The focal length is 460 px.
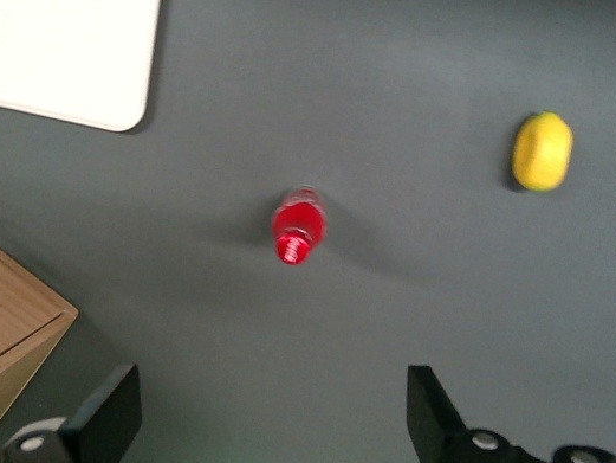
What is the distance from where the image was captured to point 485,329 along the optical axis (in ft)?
1.926

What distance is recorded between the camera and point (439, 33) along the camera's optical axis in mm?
505

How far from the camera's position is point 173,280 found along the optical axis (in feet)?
1.938

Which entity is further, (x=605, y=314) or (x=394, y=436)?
(x=394, y=436)

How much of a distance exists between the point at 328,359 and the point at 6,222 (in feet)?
1.507

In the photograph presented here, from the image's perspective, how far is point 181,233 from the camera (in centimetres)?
57.5

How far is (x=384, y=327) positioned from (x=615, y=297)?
0.285m

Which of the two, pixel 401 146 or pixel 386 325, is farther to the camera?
pixel 386 325

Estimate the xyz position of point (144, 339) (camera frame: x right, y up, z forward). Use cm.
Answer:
(-22.1, -14.6, 61.3)

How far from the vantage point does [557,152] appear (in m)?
0.481

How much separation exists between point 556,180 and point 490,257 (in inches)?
4.74

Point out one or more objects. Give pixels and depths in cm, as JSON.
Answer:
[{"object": "red bottle", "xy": [298, 226], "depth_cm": 40.8}, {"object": "white tray", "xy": [30, 15], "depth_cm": 51.8}, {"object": "yellow lemon", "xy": [540, 153], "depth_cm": 48.4}]

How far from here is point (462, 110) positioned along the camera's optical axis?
0.524 m

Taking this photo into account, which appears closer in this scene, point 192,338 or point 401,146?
point 401,146

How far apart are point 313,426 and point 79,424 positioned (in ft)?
1.888

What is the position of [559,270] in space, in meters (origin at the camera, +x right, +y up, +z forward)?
(0.309, -0.048, 0.565)

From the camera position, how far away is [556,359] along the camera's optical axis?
0.593m

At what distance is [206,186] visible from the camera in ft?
1.832
